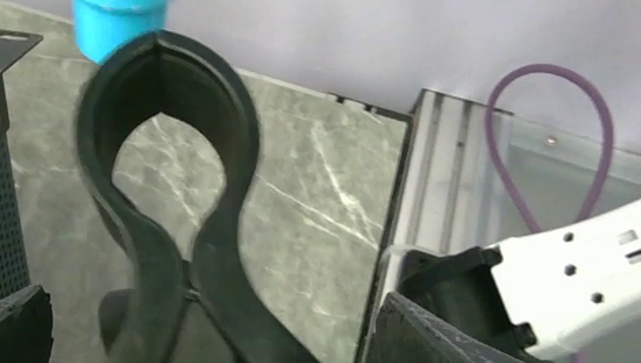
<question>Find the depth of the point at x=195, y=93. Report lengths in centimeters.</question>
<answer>About 15.8 centimeters from the camera.</answer>
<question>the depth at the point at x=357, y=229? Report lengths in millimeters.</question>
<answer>About 522 millimeters.</answer>
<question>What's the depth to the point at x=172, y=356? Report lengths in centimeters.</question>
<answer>12.9 centimeters from the camera.</answer>
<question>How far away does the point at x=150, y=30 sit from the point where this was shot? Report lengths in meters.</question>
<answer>The depth is 0.151 meters.</answer>
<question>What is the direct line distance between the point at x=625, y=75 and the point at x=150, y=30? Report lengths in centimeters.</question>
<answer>Close to 52.6 centimeters.</answer>
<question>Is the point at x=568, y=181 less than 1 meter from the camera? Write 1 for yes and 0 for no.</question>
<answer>1</answer>
